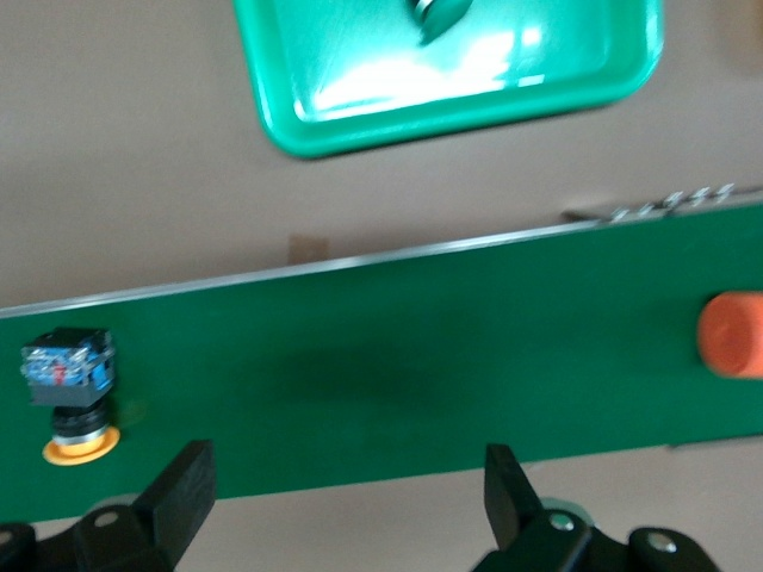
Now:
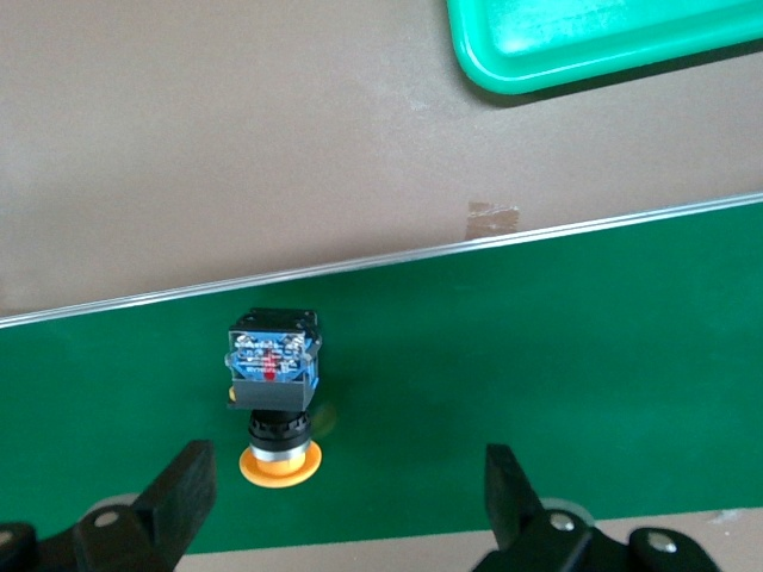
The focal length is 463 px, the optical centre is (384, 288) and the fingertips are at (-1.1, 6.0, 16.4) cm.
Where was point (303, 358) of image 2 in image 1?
[84, 366]
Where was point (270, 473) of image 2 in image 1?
[67, 454]
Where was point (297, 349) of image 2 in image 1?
[80, 360]
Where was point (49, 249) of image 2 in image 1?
out of view
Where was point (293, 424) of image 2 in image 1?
[86, 416]
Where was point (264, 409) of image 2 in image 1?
[59, 405]
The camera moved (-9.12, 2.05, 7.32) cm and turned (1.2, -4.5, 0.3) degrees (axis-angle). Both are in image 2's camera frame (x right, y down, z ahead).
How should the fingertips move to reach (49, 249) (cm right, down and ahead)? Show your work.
In image 1: out of view, so can't triangulate
Estimated depth ~ 30.5 cm
Right of the camera ~ -22.4 cm
Down from the camera ~ -2.6 cm
Offset = (right, down, depth) - fingertips = (-22.4, -2.6, 30.5) - (-1.1, 6.0, 16.4) = (-21.3, -8.6, 14.1) cm
Would the fingertips close on that exact spot? no
